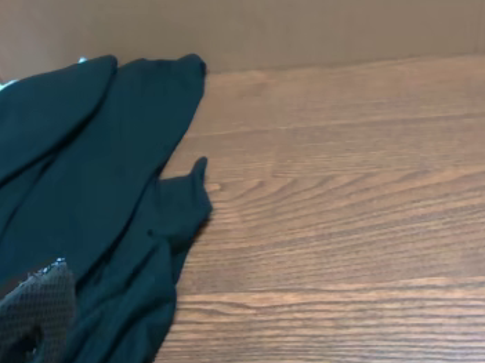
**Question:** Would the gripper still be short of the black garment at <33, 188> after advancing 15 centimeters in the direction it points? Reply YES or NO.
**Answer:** YES

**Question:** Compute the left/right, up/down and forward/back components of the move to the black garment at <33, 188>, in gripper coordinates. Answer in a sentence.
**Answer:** The fingertips will meet the black garment at <33, 188> after a gripper-frame move of 213 millimeters left, 139 millimeters down and 240 millimeters forward.

